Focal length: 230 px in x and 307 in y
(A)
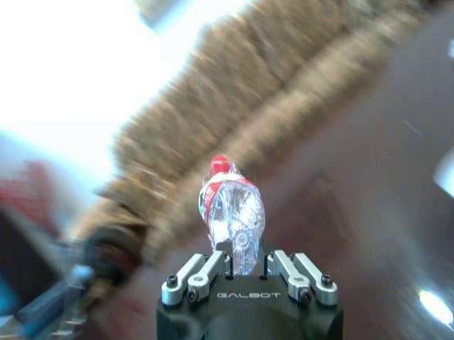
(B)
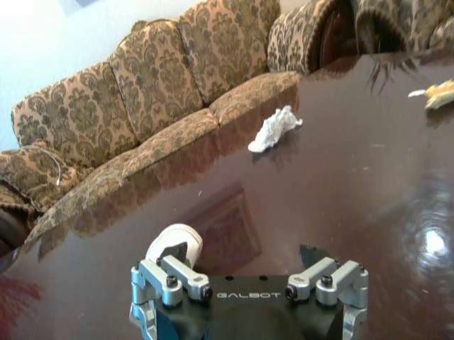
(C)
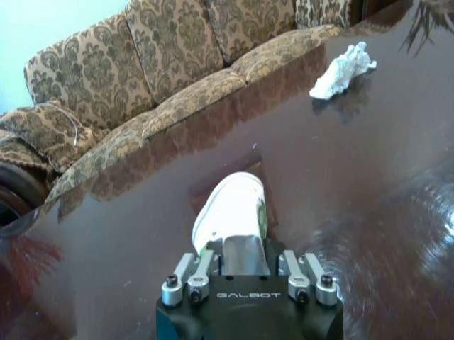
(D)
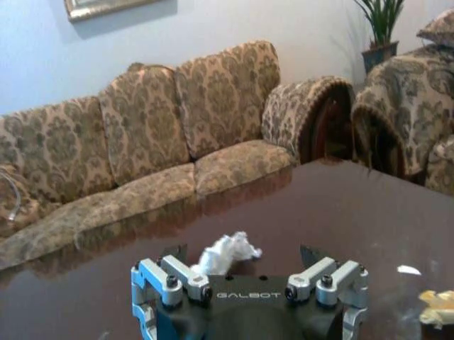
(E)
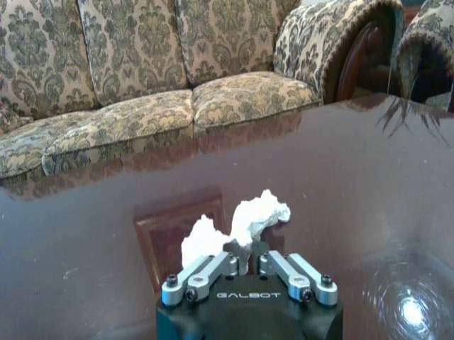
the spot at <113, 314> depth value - 20 centimetres
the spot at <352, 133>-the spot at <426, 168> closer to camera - the spot at <426, 168>
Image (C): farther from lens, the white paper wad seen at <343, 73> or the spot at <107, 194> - the spot at <107, 194>
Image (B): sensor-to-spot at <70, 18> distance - 173 centimetres
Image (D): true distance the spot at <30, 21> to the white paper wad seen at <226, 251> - 210 centimetres
